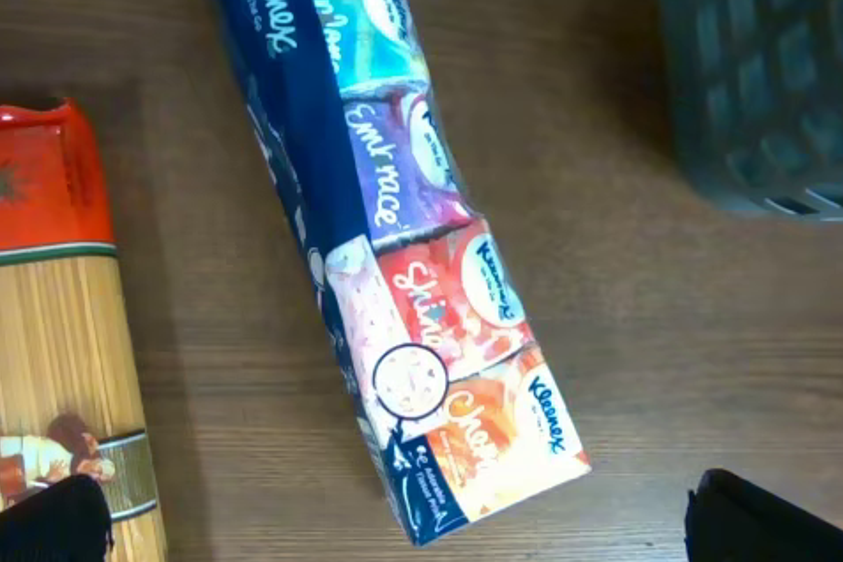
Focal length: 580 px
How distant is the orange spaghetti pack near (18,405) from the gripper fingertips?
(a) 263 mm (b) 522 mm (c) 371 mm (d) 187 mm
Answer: (d) 187 mm
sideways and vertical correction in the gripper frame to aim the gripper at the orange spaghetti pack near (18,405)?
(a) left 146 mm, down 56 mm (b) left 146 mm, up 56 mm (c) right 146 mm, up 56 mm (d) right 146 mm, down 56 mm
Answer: (a) left 146 mm, down 56 mm
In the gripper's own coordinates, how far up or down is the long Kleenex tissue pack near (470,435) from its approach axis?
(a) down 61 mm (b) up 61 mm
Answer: (a) down 61 mm
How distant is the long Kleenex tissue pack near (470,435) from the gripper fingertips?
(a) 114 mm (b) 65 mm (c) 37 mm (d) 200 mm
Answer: (a) 114 mm
